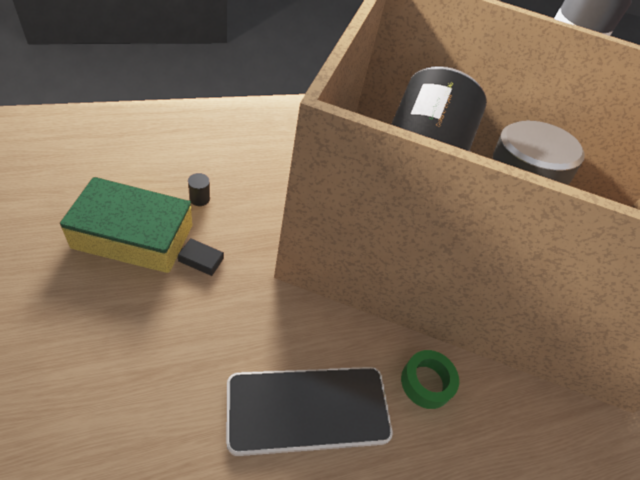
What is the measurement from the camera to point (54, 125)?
22.88 inches

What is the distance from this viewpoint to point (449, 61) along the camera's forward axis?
0.529m

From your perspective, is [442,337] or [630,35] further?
[630,35]

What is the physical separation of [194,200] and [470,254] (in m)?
0.307

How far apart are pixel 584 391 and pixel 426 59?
38.4cm

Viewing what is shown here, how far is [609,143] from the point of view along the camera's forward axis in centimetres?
53.9

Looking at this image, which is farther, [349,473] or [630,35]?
[630,35]

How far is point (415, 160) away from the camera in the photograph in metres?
0.330

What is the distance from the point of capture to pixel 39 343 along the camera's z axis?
41.8cm

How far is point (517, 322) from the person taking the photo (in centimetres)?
42.3

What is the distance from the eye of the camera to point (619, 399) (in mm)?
458

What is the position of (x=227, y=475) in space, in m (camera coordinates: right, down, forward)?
(-0.073, 0.187, 0.378)

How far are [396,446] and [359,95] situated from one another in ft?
1.301

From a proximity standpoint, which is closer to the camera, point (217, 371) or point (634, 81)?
point (217, 371)

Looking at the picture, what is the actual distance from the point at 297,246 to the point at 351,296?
79mm

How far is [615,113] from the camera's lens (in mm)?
512

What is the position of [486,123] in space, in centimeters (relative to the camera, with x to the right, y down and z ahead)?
(19.9, -13.9, 56.9)
